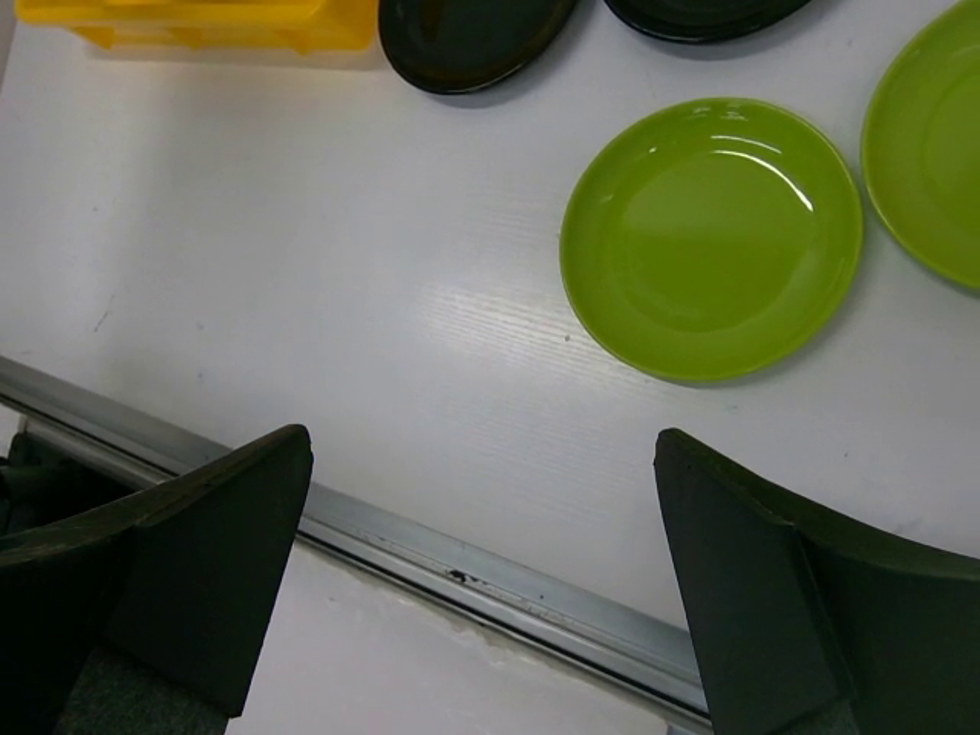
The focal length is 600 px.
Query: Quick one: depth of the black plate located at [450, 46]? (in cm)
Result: Maybe 40.0 centimetres.
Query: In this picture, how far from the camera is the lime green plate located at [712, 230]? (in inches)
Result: The camera is 12.7 inches from the lime green plate located at [712, 230].
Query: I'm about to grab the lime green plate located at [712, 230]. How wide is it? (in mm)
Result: Around 151 millimetres across.
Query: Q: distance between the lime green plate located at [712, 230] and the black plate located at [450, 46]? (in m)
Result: Roughly 0.218 metres in a straight line.
